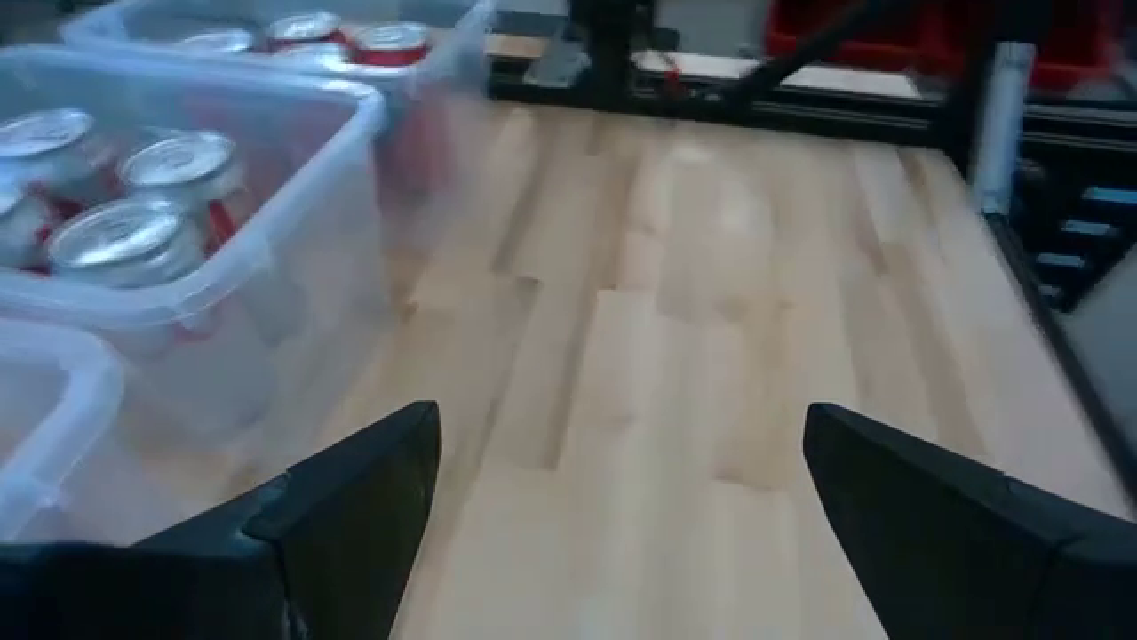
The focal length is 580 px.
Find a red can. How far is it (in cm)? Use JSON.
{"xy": [393, 45], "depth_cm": 43.3}
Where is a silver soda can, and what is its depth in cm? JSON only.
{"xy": [128, 248], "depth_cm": 26.0}
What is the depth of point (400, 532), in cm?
8.8
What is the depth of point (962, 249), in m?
0.474
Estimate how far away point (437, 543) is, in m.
0.295
